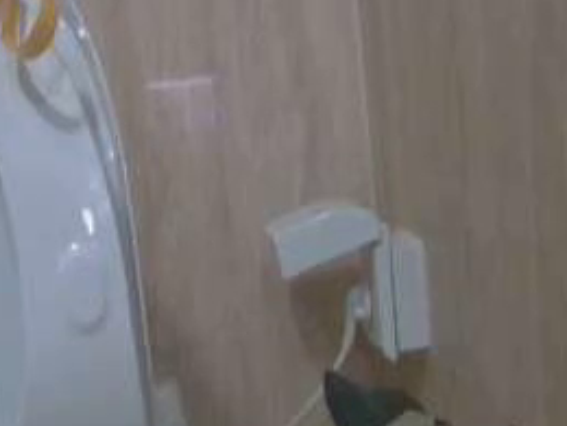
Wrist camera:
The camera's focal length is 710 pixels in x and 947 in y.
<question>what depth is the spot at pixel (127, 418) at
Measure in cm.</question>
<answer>around 48.0 cm</answer>
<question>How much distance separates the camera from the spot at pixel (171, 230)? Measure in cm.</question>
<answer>around 87.3 cm</answer>
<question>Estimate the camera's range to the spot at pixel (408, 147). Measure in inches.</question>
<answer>around 34.0 in</answer>
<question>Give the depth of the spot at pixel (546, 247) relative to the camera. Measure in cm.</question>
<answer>around 60.4 cm</answer>
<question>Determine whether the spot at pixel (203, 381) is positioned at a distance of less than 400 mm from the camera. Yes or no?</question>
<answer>no</answer>
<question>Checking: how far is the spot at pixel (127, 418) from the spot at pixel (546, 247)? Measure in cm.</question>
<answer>around 34.4 cm</answer>
